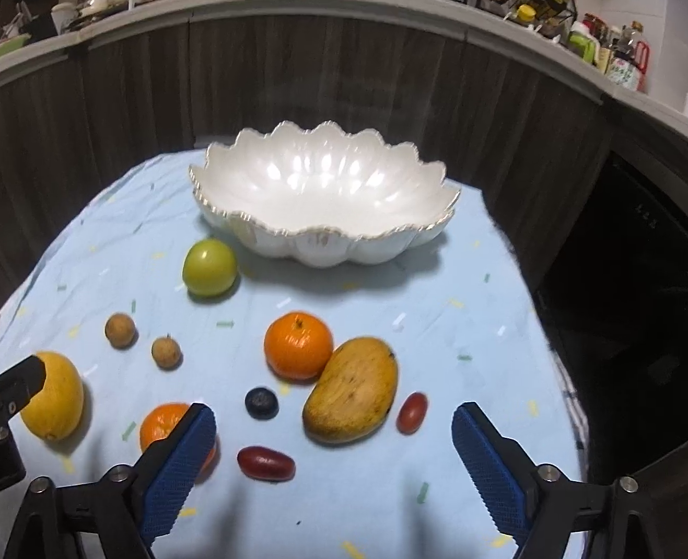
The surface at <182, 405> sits 15.4cm from the camera.
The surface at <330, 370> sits 19.1cm from the camera.
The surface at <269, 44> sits 53.7cm from the camera.
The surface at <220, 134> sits 68.9cm from the camera.
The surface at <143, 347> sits 20.9cm from the camera.
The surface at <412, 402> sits 19.6cm from the camera.
